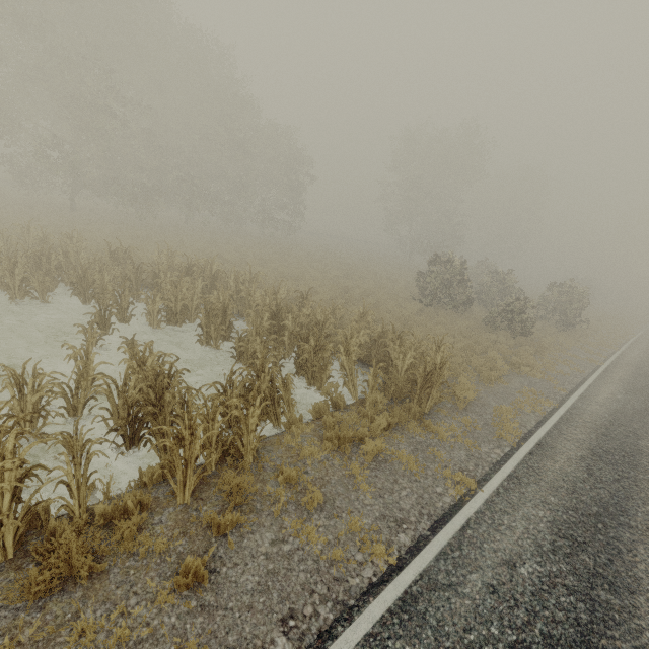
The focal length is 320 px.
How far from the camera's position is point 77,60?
71.8 ft

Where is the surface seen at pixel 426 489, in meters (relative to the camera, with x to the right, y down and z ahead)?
(1.99, 3.22, 6.35)

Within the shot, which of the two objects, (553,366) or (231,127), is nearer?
(553,366)

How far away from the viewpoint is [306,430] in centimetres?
725

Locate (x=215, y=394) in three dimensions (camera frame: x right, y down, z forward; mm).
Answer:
(-2228, 1441, 6633)

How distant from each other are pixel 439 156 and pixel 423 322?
3165 cm

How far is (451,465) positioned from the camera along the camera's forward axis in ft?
23.5

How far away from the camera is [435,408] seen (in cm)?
941

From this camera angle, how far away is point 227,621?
376cm

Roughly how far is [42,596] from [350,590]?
3.58m

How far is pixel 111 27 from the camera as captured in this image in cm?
2133

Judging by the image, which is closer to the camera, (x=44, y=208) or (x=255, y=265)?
(x=255, y=265)

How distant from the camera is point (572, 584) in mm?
4824

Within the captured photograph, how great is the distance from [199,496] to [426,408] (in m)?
6.19

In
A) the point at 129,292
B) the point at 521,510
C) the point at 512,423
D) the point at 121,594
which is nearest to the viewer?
the point at 121,594

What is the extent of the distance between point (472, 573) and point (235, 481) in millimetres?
3733

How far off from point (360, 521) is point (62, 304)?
1269 cm

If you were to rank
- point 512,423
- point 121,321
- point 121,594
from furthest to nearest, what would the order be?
point 121,321, point 512,423, point 121,594

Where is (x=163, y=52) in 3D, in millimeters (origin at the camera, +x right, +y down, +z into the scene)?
(-11686, -19797, 23594)

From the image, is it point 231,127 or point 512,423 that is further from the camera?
point 231,127

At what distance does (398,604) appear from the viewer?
4.14 metres
